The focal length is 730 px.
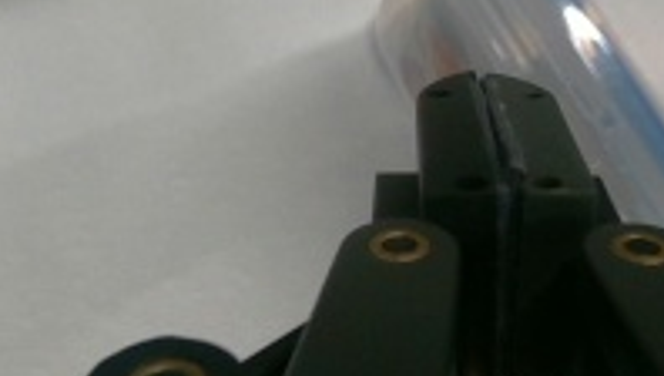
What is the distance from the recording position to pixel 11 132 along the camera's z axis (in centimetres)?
14.4

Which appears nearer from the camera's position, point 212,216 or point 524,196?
point 524,196

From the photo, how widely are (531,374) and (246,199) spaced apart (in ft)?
0.250

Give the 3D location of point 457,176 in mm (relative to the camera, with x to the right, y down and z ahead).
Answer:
(15, -1, 87)

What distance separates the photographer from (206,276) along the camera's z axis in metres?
0.141

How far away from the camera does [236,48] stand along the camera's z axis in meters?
0.157

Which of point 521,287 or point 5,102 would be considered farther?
point 5,102

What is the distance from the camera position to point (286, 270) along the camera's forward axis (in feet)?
0.470

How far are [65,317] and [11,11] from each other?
62mm

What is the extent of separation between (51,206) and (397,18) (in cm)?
8.1

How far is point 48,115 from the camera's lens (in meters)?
0.146

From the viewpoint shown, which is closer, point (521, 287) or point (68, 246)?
point (521, 287)

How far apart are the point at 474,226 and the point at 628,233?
0.017 metres

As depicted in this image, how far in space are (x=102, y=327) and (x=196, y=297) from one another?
0.016m

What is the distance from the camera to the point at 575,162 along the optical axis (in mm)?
86

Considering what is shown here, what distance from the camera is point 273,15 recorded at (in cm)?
16.1

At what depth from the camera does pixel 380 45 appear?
162 mm

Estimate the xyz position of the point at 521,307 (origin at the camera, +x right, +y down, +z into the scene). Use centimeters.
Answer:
(2.2, 1.4, 8.4)

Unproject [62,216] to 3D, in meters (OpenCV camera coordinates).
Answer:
(-0.048, 0.005, 0.141)

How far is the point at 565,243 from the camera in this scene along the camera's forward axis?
8.1 cm

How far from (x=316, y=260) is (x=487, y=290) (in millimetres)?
64
